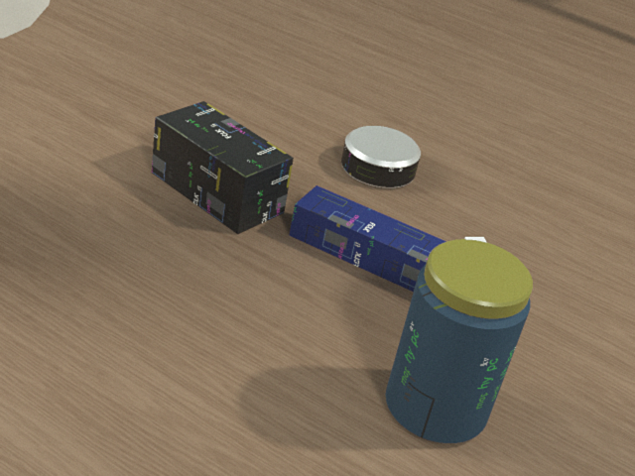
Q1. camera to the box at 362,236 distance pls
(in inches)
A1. 35.4 inches

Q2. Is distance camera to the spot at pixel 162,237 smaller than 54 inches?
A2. Yes

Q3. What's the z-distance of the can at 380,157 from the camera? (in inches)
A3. 40.4 inches

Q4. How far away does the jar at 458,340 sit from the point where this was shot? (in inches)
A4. 26.9 inches

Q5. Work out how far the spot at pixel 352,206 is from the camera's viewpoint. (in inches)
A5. 36.7 inches

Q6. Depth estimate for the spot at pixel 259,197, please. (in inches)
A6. 36.4 inches

